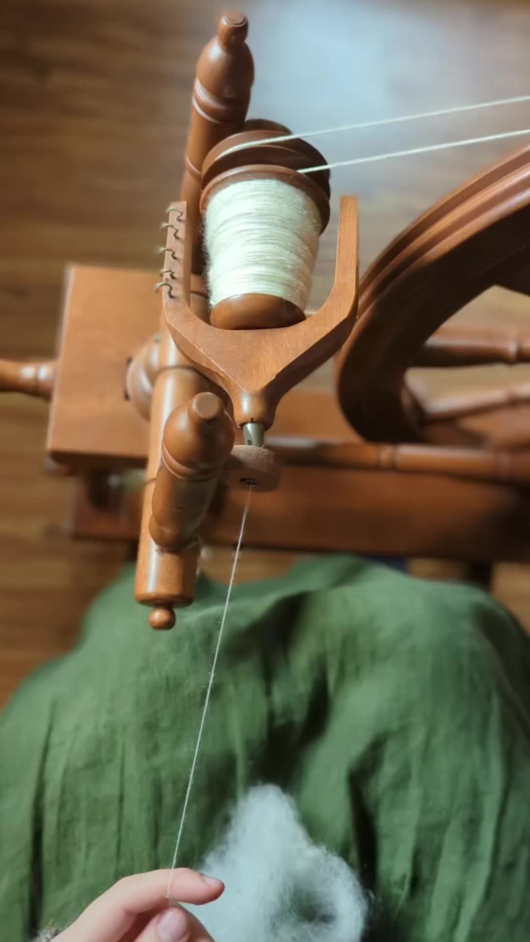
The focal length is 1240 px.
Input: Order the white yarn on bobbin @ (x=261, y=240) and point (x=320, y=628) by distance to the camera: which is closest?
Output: The white yarn on bobbin @ (x=261, y=240).
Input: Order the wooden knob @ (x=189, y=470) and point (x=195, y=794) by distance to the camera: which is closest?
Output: The wooden knob @ (x=189, y=470).
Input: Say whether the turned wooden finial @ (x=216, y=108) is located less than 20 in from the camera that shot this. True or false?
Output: False.
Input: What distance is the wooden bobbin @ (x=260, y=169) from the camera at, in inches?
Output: 27.2 in.
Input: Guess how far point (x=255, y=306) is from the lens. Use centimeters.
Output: 67.5 cm.
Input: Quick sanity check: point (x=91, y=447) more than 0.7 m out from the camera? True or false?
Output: True.
